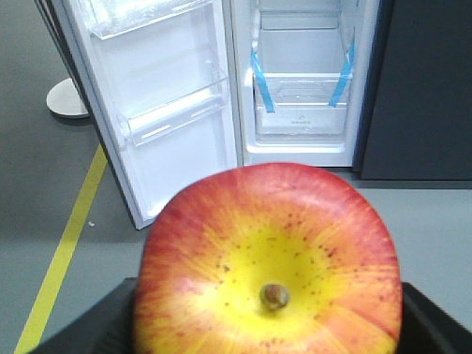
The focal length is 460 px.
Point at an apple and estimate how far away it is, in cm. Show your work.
Location: (267, 319)
Edge pixels: (135, 300), (401, 300)
Apparent size = 401 - 135 = 266 px
True size ≈ 5.8 cm
Depth = focal length × true size / apparent size = 460 × 5.8 / 266 = 10.0 cm
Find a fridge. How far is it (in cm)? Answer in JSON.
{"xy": [200, 81], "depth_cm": 115.7}
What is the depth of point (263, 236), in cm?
11.0
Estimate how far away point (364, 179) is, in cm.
151.3
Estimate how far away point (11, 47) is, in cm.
219.3
